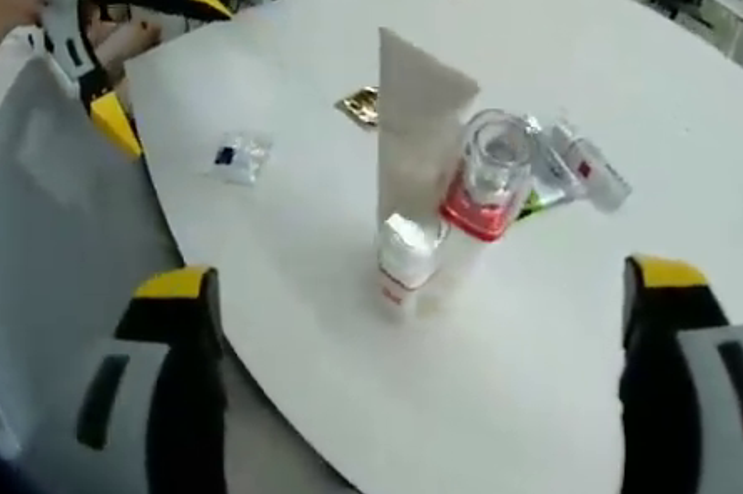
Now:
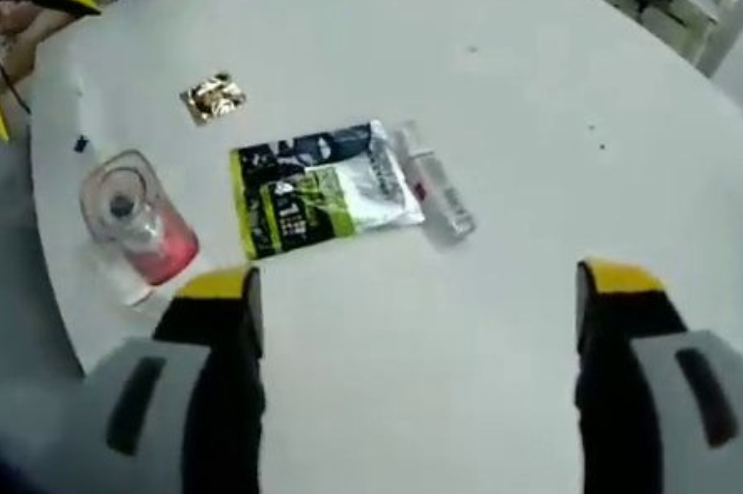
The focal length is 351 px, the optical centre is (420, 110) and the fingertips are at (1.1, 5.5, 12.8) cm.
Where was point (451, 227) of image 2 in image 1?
[612, 196]
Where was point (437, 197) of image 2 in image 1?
[601, 171]
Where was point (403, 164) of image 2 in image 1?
[563, 151]
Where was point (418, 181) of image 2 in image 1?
[581, 161]
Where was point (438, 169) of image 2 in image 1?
[593, 150]
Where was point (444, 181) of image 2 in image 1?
[601, 158]
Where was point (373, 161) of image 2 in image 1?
[538, 150]
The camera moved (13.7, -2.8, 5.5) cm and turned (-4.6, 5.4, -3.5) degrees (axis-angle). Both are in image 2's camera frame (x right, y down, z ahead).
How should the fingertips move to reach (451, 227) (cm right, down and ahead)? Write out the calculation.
Match in image 1: (612, 196)
Lens distortion: too large to triangulate
Depth ≈ 27.5 cm
Right of the camera ≈ 2.6 cm
Down from the camera ≈ 9.6 cm
Offset = (right, down, depth) − fingertips = (2.6, 9.6, 27.5) − (1.1, 5.5, 12.8) = (1.5, 4.1, 14.7) cm
If I closed now, would that point be between the fingertips? no
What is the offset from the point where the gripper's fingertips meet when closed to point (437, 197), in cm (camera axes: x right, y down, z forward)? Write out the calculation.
Match in image 1: (601, 171)
Lens distortion: too large to triangulate
Depth ≈ 28.8 cm
Right of the camera ≈ 1.4 cm
Down from the camera ≈ 7.3 cm
Offset = (right, down, depth) − fingertips = (1.4, 7.3, 28.8) − (1.1, 5.5, 12.8) = (0.3, 1.8, 16.0) cm
If I closed now, would that point be between the fingertips? no
